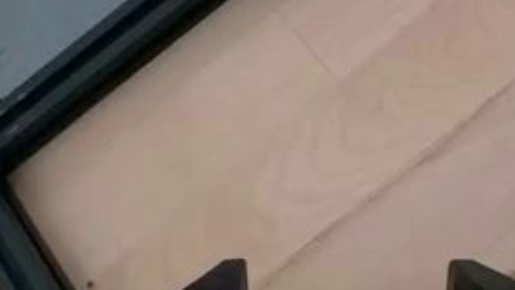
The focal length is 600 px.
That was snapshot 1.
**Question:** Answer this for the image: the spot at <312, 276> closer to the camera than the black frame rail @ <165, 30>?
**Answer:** yes

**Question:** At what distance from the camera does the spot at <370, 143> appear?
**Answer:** ~25.3 cm

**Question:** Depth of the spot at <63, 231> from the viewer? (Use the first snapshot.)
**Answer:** ~27.4 cm

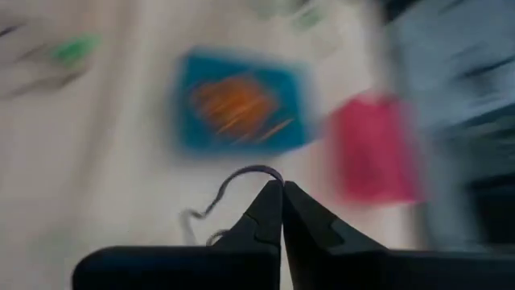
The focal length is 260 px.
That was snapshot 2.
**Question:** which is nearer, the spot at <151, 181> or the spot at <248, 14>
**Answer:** the spot at <151, 181>

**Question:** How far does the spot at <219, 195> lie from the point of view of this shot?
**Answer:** ~34.8 cm

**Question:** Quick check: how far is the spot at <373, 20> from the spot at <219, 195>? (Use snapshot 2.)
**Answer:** ~61.5 cm

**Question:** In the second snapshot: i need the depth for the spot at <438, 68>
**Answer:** ~215.5 cm

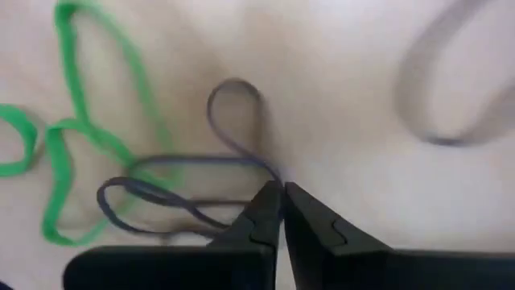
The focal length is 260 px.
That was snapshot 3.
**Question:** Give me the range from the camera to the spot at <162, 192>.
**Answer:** ~12.4 cm

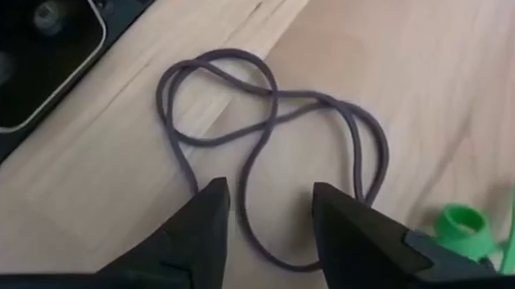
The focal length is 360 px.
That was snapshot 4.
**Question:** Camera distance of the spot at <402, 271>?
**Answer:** ~6.2 cm

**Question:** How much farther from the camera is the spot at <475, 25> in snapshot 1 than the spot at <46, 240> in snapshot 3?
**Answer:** 12.0 cm

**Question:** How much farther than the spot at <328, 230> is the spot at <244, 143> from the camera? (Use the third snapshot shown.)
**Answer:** ~4.7 cm

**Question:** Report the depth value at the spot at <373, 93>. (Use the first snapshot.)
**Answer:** ~25.9 cm

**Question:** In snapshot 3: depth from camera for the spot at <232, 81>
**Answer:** ~10.3 cm

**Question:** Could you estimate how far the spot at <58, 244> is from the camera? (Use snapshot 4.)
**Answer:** ~9.4 cm

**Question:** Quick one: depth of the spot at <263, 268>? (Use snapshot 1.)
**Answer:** ~24.8 cm

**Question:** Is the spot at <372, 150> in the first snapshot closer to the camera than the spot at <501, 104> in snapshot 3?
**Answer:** no

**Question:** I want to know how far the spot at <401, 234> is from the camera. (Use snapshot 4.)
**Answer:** ~7.6 cm

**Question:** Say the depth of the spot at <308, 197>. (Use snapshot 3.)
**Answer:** ~8.8 cm

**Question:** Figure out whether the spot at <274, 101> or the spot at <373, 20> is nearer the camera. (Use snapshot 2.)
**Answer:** the spot at <274, 101>

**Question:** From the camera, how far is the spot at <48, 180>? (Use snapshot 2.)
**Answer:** ~26.9 cm

